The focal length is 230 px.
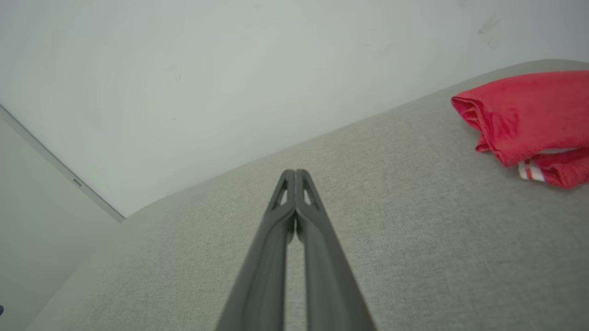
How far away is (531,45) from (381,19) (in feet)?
1.16

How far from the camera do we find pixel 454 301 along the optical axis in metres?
0.15

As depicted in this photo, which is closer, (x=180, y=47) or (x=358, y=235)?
(x=358, y=235)

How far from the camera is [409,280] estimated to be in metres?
0.17

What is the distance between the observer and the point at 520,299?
0.14 metres

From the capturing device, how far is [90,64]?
0.66 meters

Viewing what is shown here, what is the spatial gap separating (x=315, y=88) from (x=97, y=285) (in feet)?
2.08

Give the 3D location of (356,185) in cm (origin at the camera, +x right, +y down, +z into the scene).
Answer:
(7.9, 2.7, 28.0)

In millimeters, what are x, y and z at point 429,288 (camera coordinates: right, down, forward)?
(102, 93, 163)

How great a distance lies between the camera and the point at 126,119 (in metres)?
0.75

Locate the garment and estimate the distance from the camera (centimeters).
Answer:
[529,119], 19.3 centimeters

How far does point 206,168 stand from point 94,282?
1.489 feet

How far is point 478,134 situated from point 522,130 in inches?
2.67

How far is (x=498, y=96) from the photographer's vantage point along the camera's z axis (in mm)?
227

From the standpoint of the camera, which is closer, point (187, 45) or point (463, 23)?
point (463, 23)

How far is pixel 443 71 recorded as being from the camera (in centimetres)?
54.2

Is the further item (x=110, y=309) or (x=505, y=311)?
(x=110, y=309)

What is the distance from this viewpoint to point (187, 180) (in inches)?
33.61
